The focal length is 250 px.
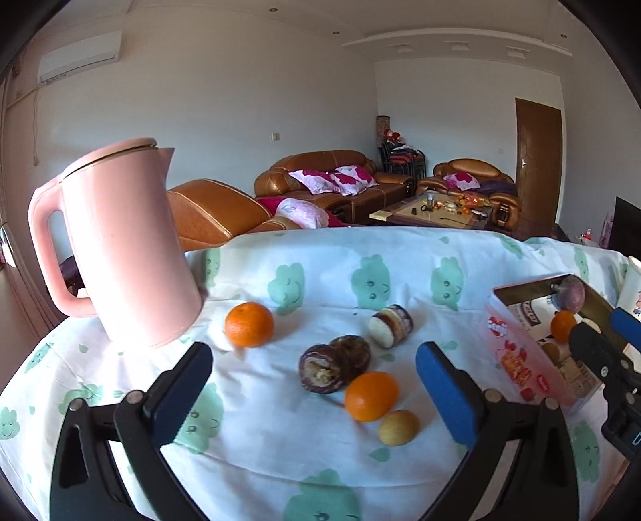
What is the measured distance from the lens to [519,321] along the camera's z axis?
14.9 cm

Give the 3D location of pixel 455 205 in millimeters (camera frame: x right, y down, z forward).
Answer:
(1202, -578, 1763)

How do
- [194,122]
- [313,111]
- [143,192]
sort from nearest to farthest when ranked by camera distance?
[143,192] → [194,122] → [313,111]

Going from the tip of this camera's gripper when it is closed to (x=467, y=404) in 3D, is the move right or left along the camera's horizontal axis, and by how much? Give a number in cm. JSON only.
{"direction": "right", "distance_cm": 5.0}

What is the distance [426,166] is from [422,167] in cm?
19.1

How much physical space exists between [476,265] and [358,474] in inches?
10.02

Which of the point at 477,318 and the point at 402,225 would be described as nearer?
the point at 477,318

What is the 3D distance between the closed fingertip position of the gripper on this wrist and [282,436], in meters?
0.080

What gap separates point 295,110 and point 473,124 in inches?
115.60

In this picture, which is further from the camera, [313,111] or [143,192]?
[313,111]

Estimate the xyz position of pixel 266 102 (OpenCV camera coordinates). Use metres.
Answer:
(-0.529, -1.924, 2.229)

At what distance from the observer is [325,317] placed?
0.839 ft

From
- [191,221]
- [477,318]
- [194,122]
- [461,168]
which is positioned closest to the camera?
[477,318]

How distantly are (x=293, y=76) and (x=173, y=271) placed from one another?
10.622 feet

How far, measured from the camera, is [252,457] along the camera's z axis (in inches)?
4.95

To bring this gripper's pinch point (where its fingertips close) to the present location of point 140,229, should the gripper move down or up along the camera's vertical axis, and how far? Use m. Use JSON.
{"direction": "up", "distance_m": 0.078}

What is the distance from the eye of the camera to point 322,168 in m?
2.727

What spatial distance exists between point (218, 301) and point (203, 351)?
20.8 cm

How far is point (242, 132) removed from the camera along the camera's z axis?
7.107 ft

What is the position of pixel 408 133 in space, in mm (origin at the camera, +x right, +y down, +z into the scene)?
(1711, -2546, 3664)

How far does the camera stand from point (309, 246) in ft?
0.941

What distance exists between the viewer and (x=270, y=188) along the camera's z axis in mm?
2335

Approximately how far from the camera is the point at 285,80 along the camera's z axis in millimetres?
2276

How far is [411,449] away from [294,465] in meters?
0.078

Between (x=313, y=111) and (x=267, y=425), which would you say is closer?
(x=267, y=425)

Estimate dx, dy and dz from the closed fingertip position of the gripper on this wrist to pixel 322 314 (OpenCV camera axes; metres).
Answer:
(0.010, 0.008, 0.128)

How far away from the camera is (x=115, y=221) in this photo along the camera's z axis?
0.165 m
